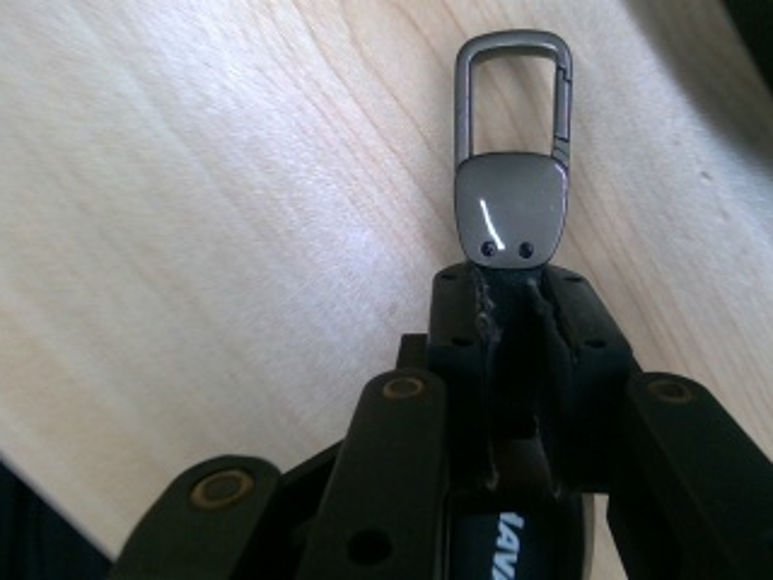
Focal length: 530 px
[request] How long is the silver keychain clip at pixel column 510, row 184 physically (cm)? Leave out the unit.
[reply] 3.6
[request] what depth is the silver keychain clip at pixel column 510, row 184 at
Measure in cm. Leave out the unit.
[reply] 8.3
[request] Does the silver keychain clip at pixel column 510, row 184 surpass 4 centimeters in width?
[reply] no
